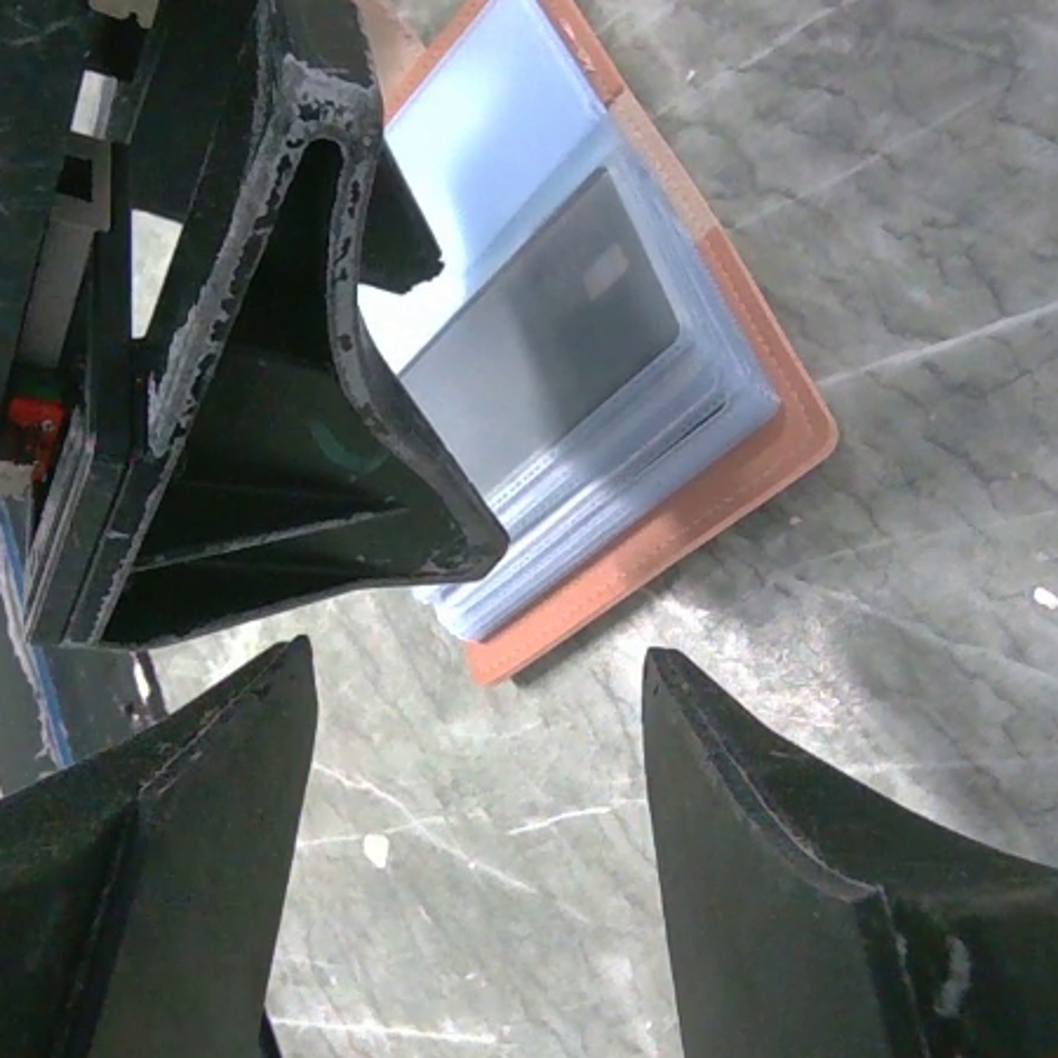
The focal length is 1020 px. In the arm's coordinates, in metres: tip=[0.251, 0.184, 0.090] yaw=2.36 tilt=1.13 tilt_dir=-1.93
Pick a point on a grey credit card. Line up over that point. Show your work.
Grey credit card: at (565, 323)
Where the gripper would land: (746, 662)
Gap right in the image ≈ -0.031 m
Gap up in the image ≈ 0.074 m
Image right, in the arm's axes = (cos(yaw), sin(yaw)) = (cos(2.36), sin(2.36)) = (-0.710, 0.704)
Image up, in the arm's axes = (-sin(yaw), cos(yaw)) = (-0.704, -0.710)
Move = gap right × image right + gap up × image up = -0.031 × (-0.710, 0.704) + 0.074 × (-0.704, -0.710) = (-0.030, -0.074) m
Target = tip + move = (0.251, 0.184) + (-0.030, -0.074) = (0.221, 0.110) m
Length of the move = √((-0.030)² + (-0.074)²) = 0.080 m
Lined up to begin with (within 0.02 m)? 0.080 ≥ 0.02, so no
